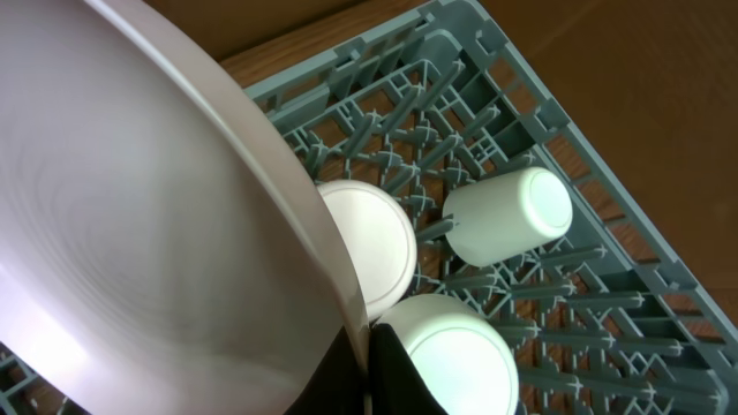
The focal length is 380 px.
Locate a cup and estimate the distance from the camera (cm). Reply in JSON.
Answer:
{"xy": [514, 213], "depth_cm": 27.8}

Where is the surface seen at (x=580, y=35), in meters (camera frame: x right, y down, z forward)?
(0.254, -0.202, 0.439)

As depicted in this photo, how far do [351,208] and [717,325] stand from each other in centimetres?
35.4

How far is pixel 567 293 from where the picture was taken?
12.08 inches

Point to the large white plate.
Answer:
(137,208)

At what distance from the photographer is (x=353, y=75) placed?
34.3 centimetres

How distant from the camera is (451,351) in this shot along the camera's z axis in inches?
9.88

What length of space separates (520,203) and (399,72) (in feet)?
0.686

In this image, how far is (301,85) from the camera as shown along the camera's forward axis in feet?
1.022

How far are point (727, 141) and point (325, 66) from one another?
1.352 feet

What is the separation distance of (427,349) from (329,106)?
247 millimetres

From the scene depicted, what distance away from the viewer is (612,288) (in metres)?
0.399

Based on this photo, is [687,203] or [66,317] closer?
[66,317]

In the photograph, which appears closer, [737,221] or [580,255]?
[580,255]

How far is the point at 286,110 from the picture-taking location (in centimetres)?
30.8

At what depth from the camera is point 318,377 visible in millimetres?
66

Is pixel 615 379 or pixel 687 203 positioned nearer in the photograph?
pixel 615 379

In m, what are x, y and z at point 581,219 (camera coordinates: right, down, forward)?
(0.219, 0.014, 0.377)

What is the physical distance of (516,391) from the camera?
258 mm
